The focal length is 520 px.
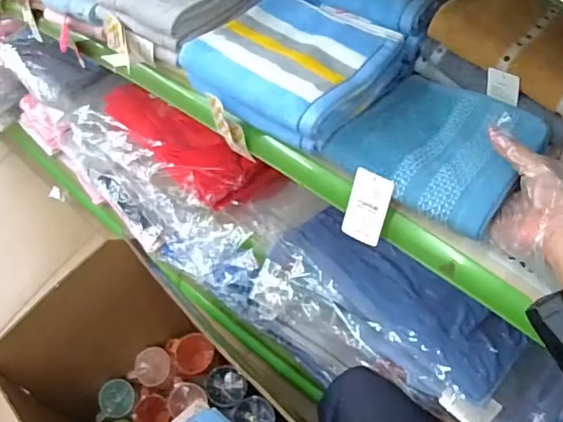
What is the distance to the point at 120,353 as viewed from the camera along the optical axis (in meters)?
0.973

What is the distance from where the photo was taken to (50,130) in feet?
4.463

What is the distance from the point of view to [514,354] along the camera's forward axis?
614mm

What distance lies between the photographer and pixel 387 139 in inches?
19.66

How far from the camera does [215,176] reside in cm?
82.3

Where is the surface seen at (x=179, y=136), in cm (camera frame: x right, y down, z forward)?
(-17.5, -12.9, 87.4)

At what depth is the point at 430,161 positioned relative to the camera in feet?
1.550

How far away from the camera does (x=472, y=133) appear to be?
19.34 inches

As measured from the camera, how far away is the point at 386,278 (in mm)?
691

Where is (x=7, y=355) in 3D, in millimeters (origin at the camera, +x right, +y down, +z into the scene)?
(-471, 219, 762)

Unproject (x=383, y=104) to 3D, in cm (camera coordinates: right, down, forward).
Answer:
(10.6, -11.6, 54.1)

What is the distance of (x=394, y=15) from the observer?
546mm
